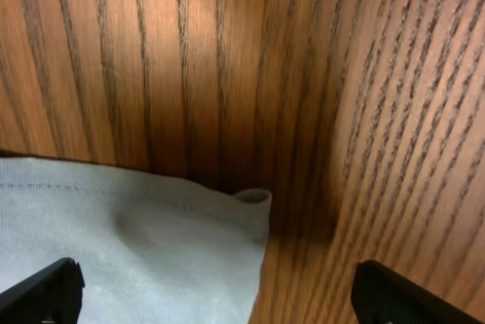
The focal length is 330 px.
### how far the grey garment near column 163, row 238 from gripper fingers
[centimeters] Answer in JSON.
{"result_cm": 3.0}

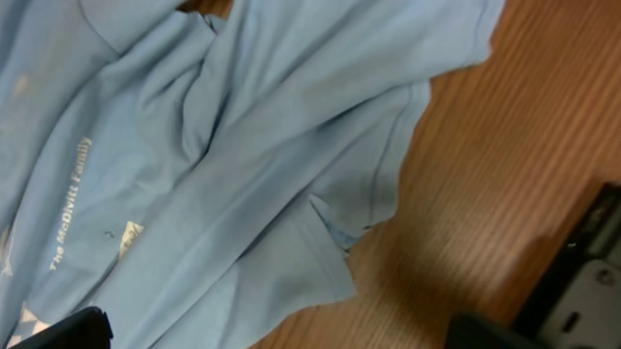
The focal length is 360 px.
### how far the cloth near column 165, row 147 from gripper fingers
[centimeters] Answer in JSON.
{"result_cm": 18.5}

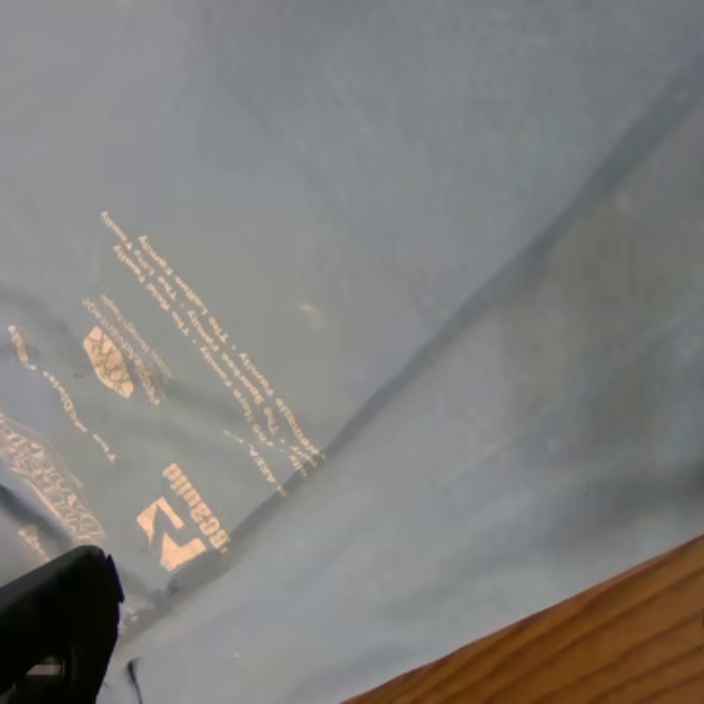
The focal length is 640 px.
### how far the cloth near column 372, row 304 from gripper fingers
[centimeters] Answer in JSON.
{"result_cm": 14.3}

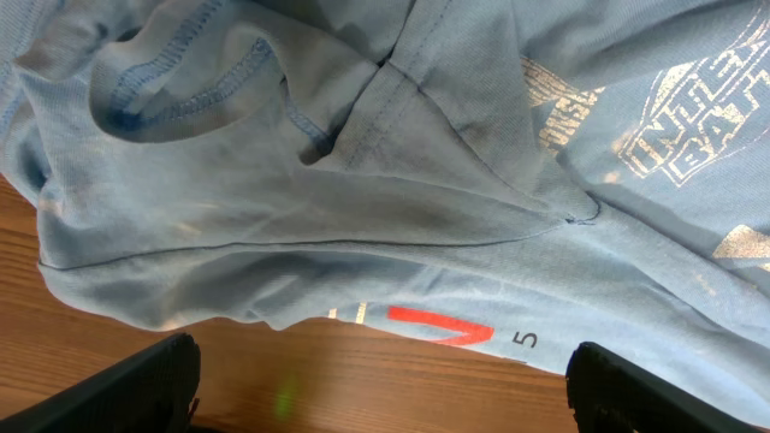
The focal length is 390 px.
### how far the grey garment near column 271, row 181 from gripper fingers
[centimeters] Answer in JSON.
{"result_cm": 10.0}

